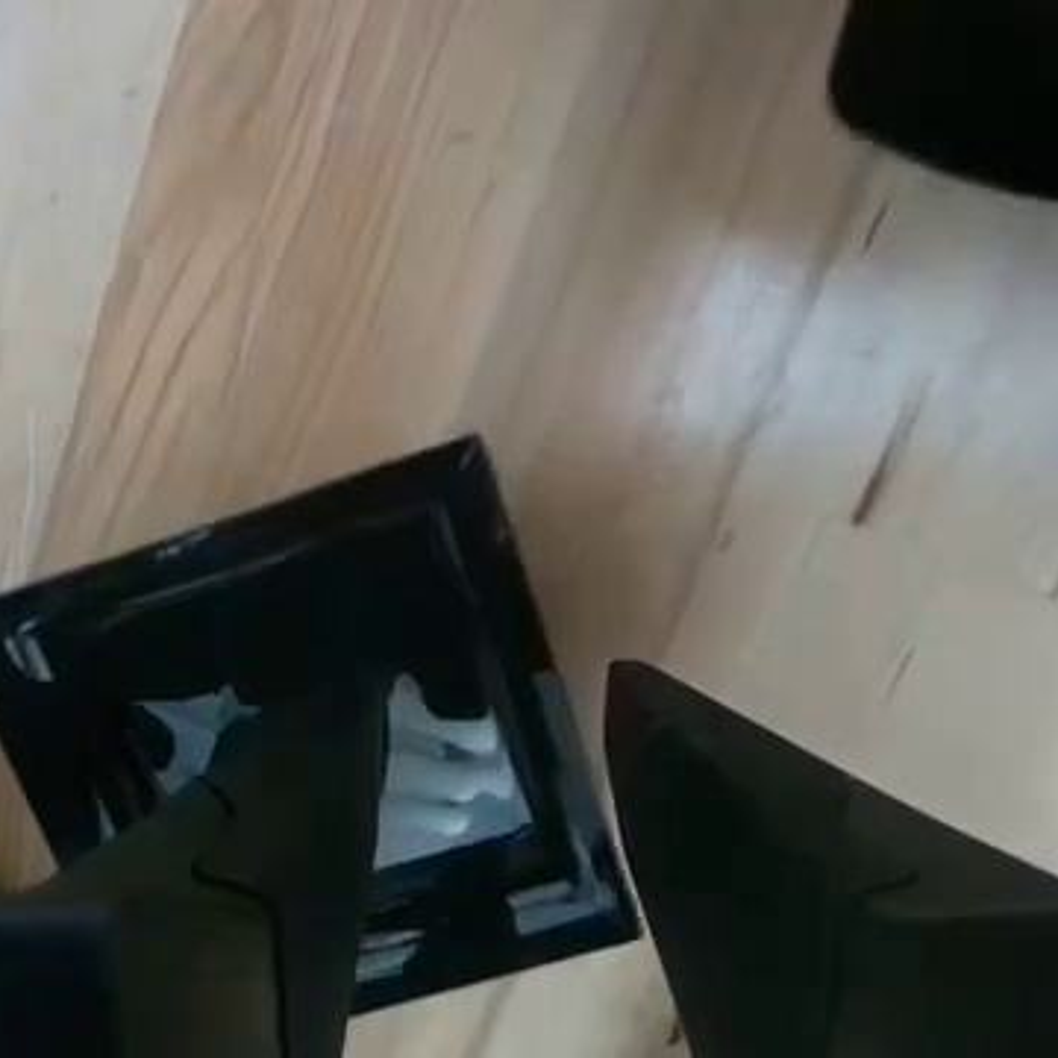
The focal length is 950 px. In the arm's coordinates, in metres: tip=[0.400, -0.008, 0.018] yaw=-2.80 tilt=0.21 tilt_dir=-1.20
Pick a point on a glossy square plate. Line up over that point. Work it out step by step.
Glossy square plate: at (224, 677)
Spot straight below the gripper: (498, 693)
Error right in the picture ≈ -0.031 m
Error up in the picture ≈ 0.003 m
Picture right, in the arm's axes = (cos(yaw), sin(yaw)) = (cos(-2.80), sin(-2.80)) = (-0.942, -0.335)
Picture up, in the arm's axes = (-sin(yaw), cos(yaw)) = (0.335, -0.942)
Move = error right · picture right + error up · picture up = -0.031 · (-0.942, -0.335) + 0.003 · (0.335, -0.942) = (0.030, 0.008) m
Target = tip + move = (0.400, -0.008) + (0.030, 0.008) = (0.430, 0.000) m
Length of the move = √(0.030² + 0.008²) = 0.031 m
Lined up already (within 0.02 m)? 0.031 ≥ 0.02, so no
